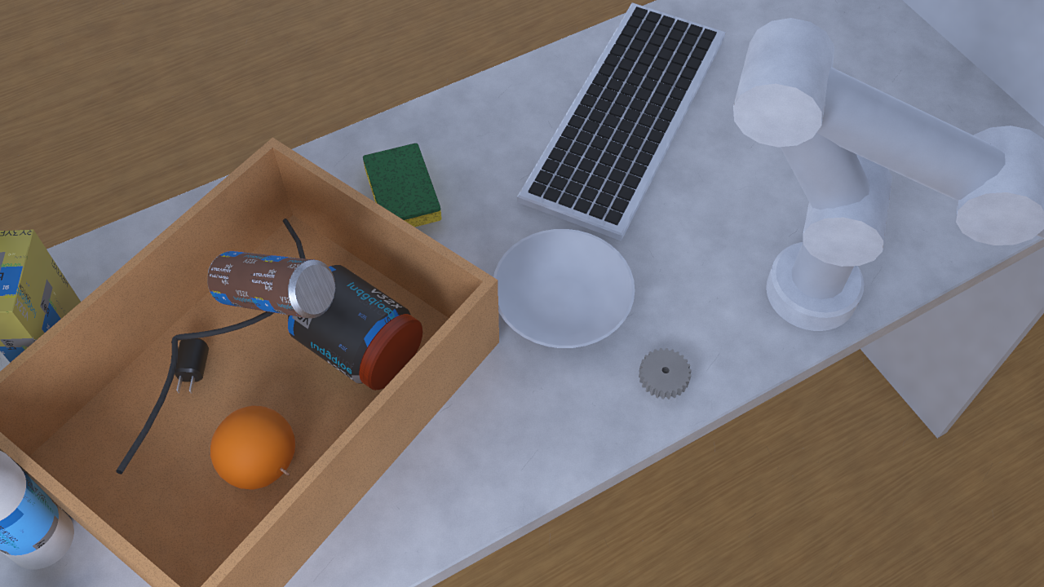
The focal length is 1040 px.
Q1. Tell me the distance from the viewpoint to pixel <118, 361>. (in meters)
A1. Approximately 1.06 metres.

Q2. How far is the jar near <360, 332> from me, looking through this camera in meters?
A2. Around 0.98 metres.

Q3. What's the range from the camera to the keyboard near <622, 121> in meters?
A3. I'd say 1.25 metres.

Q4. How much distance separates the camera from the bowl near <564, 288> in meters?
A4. I'd estimate 1.13 metres.

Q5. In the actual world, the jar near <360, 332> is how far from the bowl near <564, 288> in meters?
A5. It's about 0.25 metres.

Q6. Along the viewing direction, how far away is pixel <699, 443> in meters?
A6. The camera is 1.75 metres from pixel <699, 443>.

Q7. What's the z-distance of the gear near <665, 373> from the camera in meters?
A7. 1.07 metres or so.

